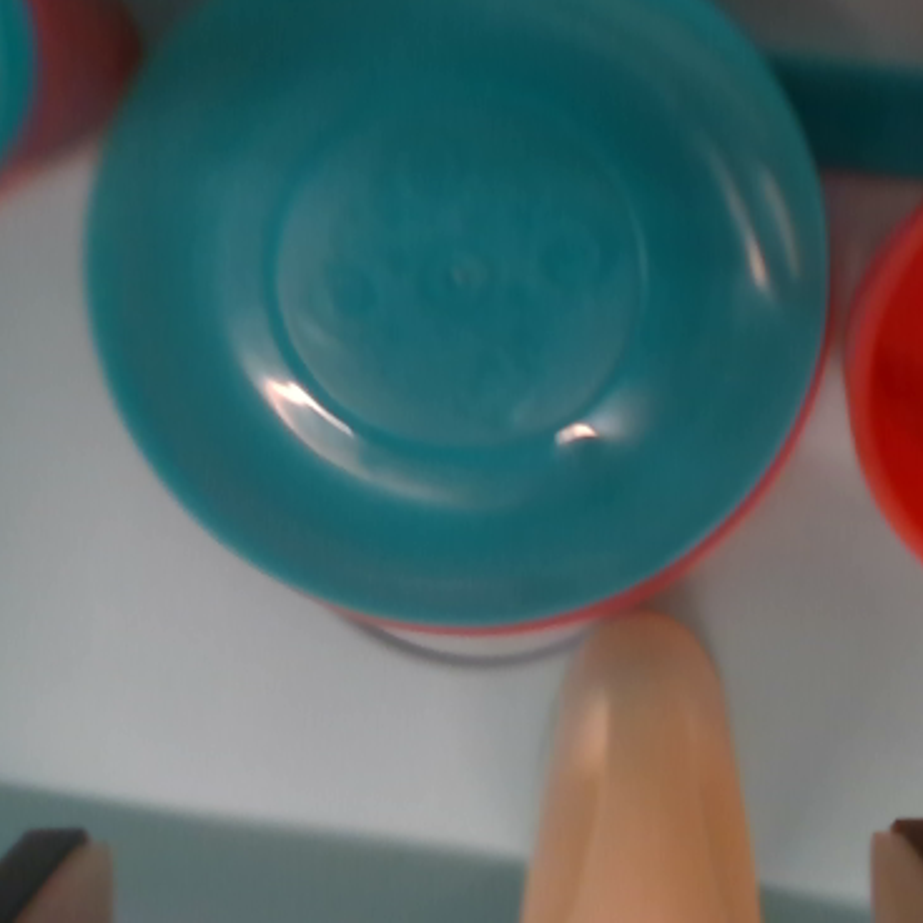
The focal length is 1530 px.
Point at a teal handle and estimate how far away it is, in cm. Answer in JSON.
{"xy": [886, 114], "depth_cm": 21.0}
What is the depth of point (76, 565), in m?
0.23
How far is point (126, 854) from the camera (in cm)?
23.3
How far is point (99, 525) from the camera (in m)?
0.23
